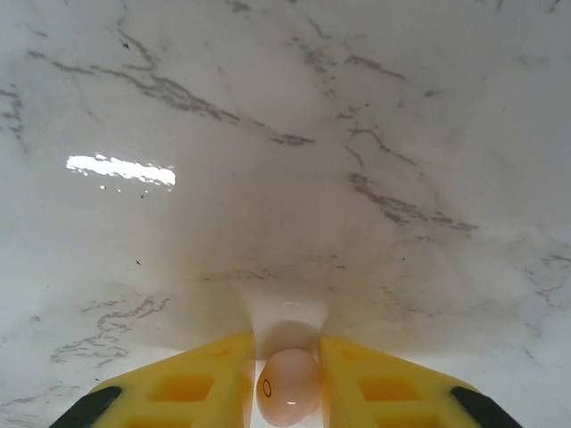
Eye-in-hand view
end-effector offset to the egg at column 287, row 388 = 0.000 m to the right, 0.001 m down, 0.011 m back
